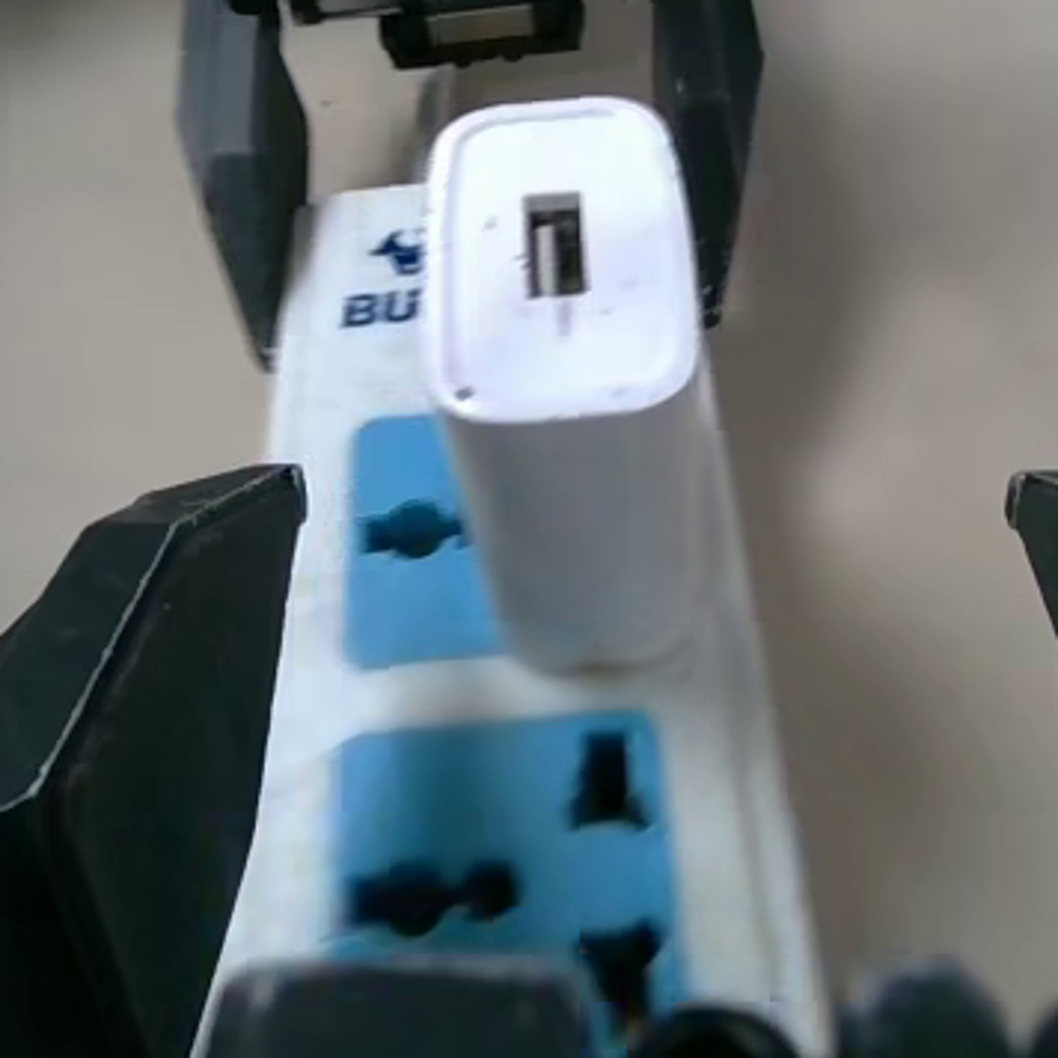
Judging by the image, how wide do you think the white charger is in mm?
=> Maybe 22 millimeters.
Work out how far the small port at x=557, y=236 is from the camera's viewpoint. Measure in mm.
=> 110 millimeters from the camera.
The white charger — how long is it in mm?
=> Around 58 millimeters, longest side.
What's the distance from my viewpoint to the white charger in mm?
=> The depth is 100 millimeters.
